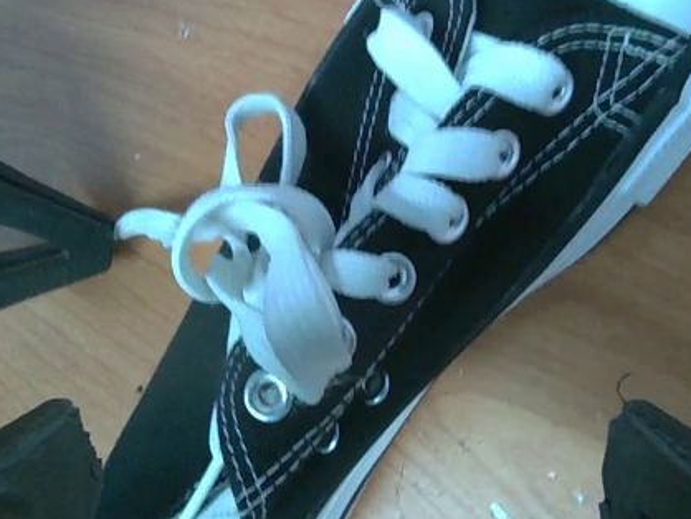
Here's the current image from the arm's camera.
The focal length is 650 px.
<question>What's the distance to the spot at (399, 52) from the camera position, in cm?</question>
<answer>13.7 cm</answer>
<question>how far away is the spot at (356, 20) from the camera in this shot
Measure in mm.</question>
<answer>167 mm</answer>
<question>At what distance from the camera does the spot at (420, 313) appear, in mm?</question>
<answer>139 mm</answer>
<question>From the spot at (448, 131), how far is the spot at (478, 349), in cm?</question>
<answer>6.8 cm</answer>
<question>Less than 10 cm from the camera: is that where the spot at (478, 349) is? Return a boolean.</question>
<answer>false</answer>
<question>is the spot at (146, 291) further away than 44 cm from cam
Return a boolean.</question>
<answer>false</answer>
